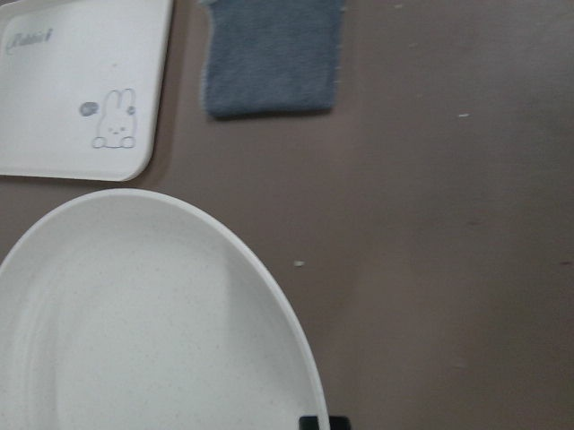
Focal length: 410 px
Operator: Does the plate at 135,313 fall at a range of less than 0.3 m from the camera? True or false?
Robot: True.
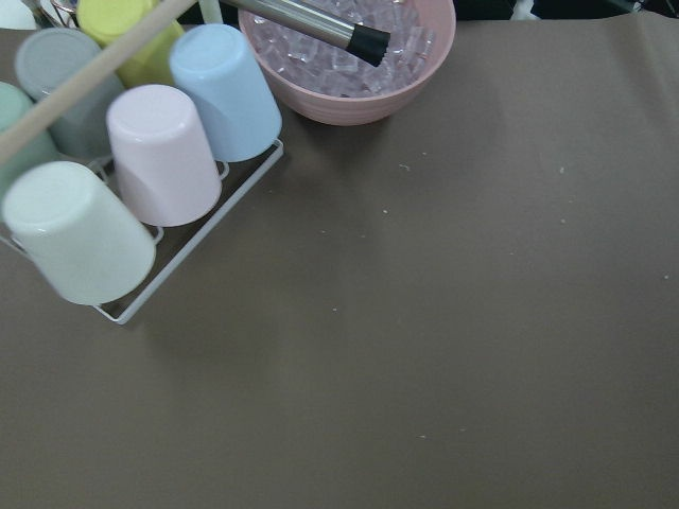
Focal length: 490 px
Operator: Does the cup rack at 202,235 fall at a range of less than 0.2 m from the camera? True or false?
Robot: False.
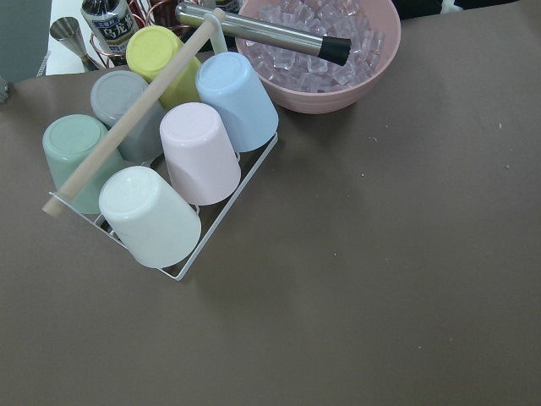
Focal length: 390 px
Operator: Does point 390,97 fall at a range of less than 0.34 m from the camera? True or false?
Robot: False.
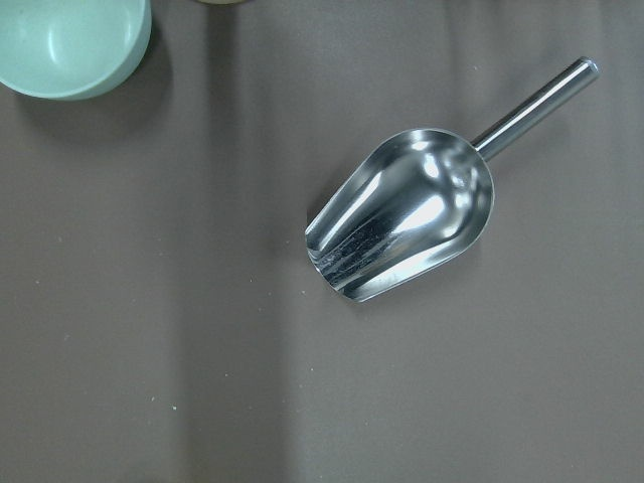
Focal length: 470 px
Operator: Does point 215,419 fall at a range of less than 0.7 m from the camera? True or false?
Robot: True.
